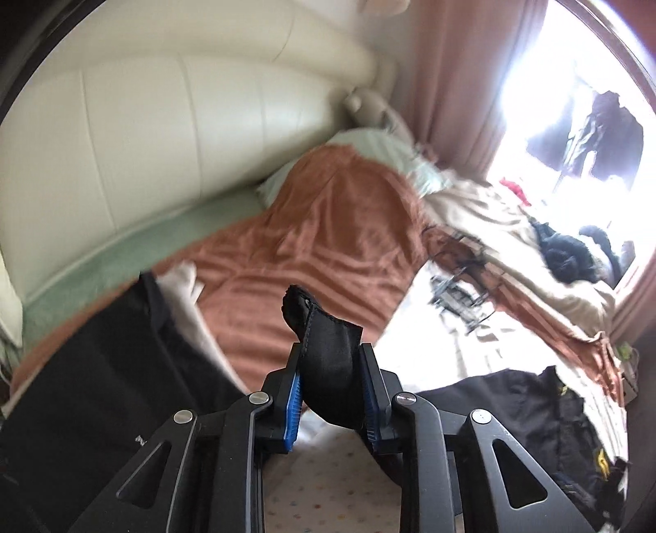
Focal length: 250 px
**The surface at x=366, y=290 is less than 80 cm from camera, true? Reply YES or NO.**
YES

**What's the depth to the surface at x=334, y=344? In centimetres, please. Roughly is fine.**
12 cm

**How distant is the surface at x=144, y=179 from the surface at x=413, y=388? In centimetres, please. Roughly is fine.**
62 cm

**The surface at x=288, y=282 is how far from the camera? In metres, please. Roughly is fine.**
0.46 m

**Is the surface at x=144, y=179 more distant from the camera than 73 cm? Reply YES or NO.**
NO

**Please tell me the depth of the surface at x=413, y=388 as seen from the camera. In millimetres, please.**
365 mm

